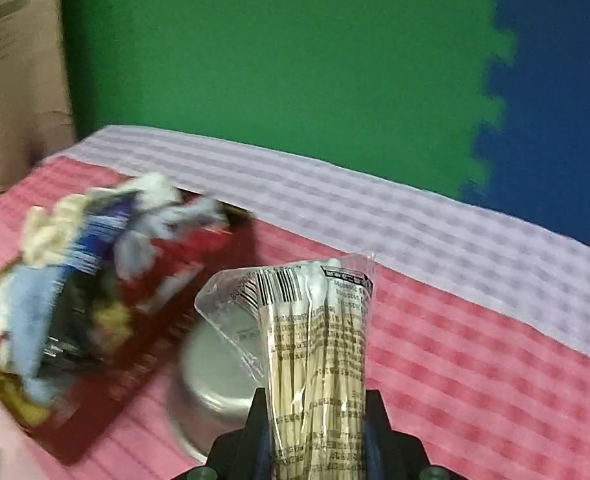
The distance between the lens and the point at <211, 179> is 0.48 m.
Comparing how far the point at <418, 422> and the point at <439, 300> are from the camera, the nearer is the point at <418, 422>.
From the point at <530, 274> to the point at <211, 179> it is 0.37 m.
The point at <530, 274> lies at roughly 0.32 m from the camera.
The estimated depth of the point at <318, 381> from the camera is 0.10 m.
